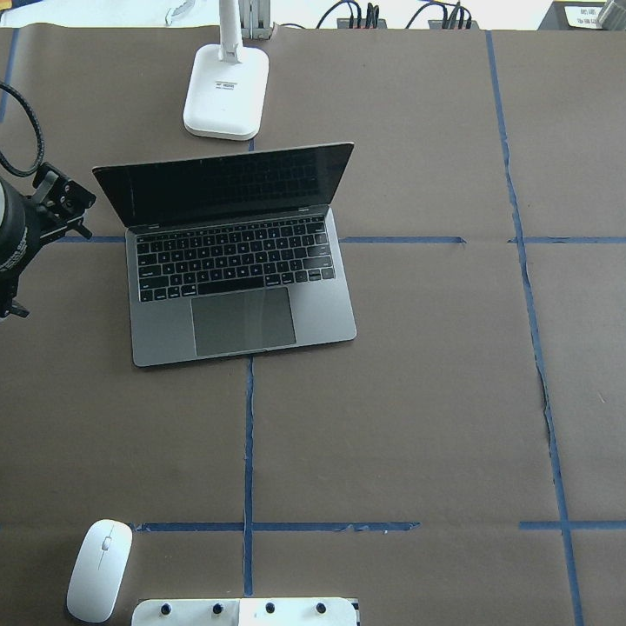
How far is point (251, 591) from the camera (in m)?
0.725
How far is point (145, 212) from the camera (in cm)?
89.3
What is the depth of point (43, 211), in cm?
47.5
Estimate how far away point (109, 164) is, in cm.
92.1
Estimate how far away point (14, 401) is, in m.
0.813
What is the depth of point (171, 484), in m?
0.771
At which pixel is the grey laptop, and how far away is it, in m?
(181, 219), 0.895 m
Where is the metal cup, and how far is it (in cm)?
(619, 15), 107.9 cm
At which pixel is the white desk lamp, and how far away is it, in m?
(225, 96), 0.965 m
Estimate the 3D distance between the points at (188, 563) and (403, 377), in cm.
36.6
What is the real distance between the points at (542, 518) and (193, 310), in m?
0.525
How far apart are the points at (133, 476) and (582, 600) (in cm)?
56.9
